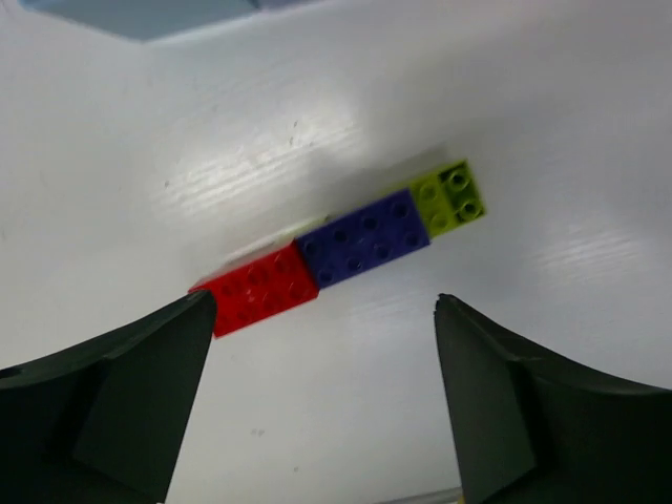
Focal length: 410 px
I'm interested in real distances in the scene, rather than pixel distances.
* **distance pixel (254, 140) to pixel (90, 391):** 176 mm
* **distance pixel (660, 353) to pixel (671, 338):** 11 mm
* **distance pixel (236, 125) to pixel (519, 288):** 186 mm
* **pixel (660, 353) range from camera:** 243 mm
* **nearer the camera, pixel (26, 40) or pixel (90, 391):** Pixel (90, 391)
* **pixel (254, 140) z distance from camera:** 229 mm
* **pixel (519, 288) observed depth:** 239 mm
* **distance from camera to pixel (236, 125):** 228 mm
